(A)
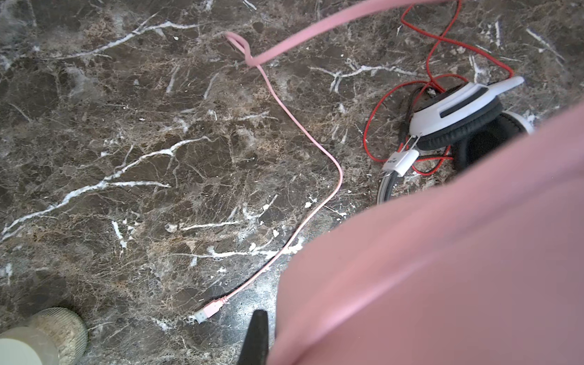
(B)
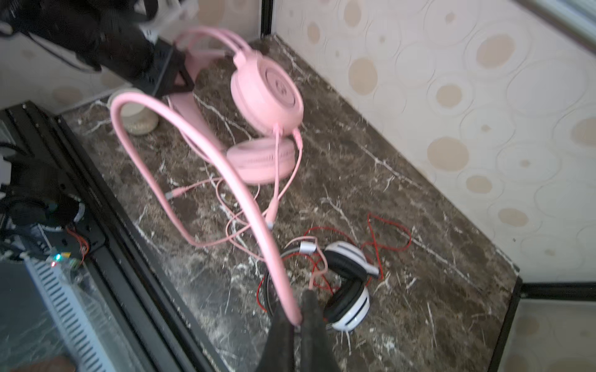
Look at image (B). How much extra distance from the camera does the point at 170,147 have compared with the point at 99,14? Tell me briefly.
340 mm farther.
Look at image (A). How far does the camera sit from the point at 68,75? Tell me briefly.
The camera is 309 mm from the point at 68,75.
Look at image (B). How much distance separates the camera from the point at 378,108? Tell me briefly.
Its depth is about 683 mm.
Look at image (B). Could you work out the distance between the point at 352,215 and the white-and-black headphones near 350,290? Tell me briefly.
Somewhere around 208 mm.
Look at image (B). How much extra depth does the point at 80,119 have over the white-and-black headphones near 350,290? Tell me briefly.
Something like 124 mm.
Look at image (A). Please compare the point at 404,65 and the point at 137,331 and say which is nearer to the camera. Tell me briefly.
The nearer one is the point at 137,331.
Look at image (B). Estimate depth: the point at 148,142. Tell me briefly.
It's 533 mm away.
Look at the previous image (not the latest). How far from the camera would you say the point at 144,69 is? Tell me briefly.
The camera is 326 mm from the point at 144,69.
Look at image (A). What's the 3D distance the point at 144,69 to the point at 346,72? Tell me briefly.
approx 298 mm
